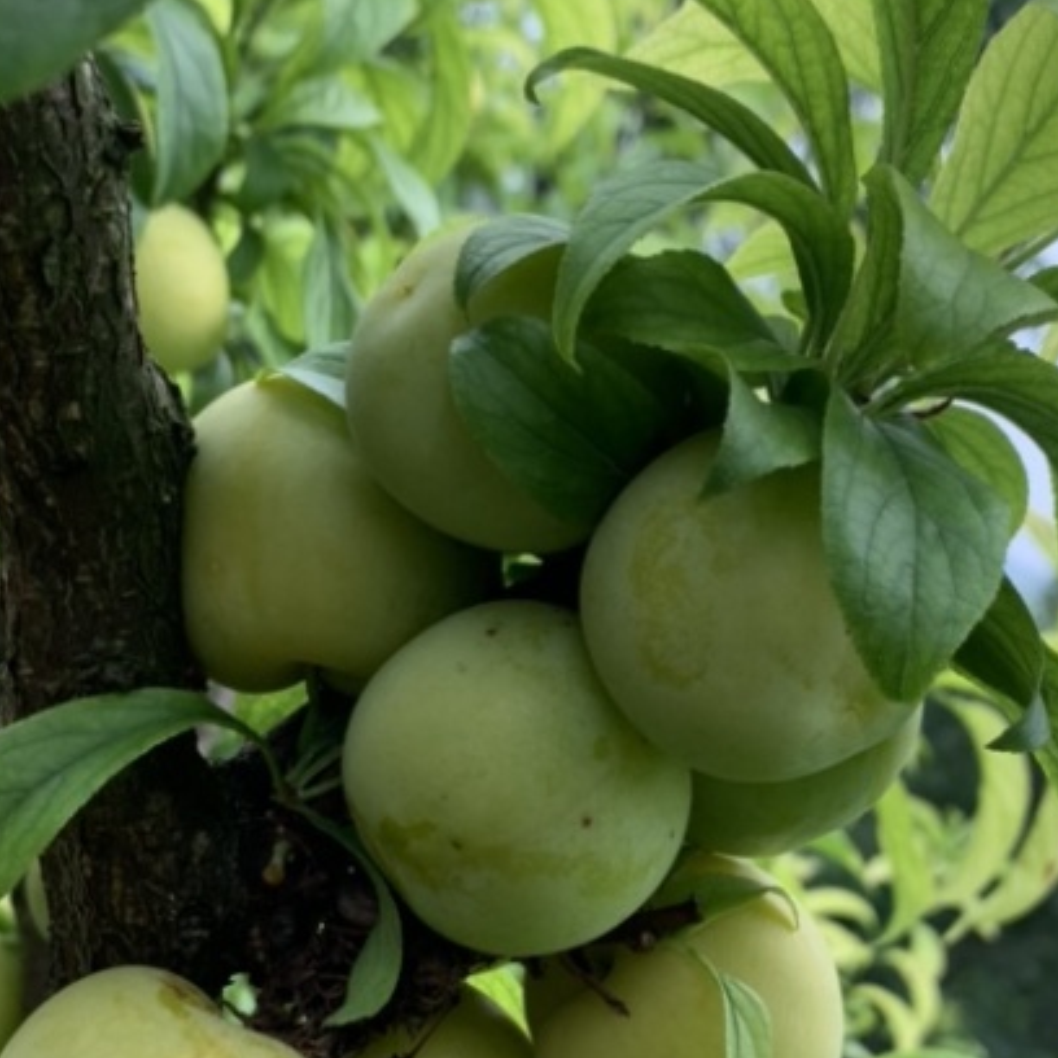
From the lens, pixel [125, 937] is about 36 cm away.
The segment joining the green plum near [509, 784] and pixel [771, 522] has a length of 4 cm.
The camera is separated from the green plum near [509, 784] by 32 cm.
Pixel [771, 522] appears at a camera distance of 32 cm.
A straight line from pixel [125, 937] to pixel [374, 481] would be 7 cm long.
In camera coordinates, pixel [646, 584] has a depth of 32 cm.
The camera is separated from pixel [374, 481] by 34 cm.
